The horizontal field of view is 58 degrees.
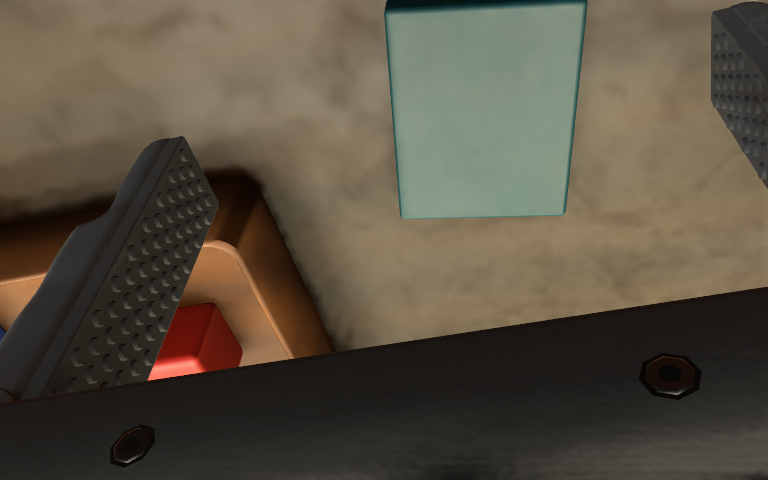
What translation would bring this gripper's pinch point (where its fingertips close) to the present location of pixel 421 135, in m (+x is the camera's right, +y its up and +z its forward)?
(0.002, 0.010, 0.091)

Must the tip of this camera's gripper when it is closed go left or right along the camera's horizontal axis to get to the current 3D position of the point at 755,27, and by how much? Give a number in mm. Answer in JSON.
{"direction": "right", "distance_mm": 53}

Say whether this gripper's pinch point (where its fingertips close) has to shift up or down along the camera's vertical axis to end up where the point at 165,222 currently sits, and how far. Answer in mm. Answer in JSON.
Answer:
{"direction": "down", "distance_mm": 23}

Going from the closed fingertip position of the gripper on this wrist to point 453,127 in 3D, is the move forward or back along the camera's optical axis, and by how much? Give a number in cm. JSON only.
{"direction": "forward", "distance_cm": 8.8}

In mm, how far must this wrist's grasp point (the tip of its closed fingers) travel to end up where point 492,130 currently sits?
92

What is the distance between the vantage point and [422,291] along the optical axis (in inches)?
11.96

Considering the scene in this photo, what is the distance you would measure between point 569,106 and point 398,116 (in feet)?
0.19

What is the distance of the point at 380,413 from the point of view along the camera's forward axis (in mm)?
63

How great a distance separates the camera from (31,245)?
0.889 feet

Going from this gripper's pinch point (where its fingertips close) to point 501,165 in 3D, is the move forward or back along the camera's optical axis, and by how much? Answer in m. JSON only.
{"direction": "forward", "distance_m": 0.097}

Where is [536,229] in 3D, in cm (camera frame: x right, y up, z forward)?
(6.1, 0.4, 27.8)

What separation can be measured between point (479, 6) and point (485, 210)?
77mm

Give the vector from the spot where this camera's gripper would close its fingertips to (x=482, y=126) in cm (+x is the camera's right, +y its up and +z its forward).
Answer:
(2.2, 1.2, 8.7)

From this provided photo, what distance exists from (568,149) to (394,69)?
0.219ft

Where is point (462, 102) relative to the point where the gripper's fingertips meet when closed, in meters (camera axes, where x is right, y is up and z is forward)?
(0.015, 0.020, 0.082)

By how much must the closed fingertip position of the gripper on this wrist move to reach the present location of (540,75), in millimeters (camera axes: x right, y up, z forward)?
(39, 27, 74)

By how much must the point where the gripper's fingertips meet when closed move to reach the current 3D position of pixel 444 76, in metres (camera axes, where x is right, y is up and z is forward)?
(0.008, 0.027, 0.077)

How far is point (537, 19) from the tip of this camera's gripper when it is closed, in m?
0.08

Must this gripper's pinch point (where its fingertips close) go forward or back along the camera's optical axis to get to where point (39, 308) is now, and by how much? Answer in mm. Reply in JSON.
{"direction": "back", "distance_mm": 34}

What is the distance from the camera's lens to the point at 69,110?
0.846ft
